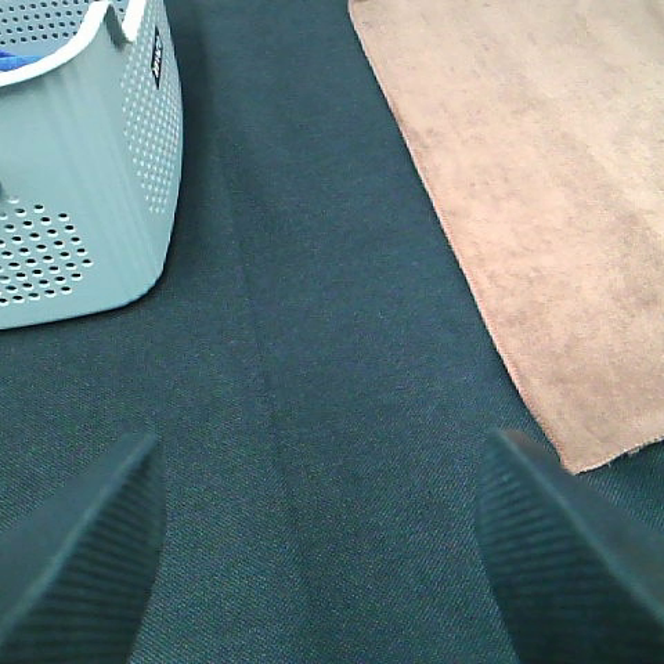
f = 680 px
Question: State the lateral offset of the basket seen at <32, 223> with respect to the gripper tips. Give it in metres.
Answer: 0.162 metres left

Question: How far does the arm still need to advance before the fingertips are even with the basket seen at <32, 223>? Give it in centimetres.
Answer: 29.0 centimetres

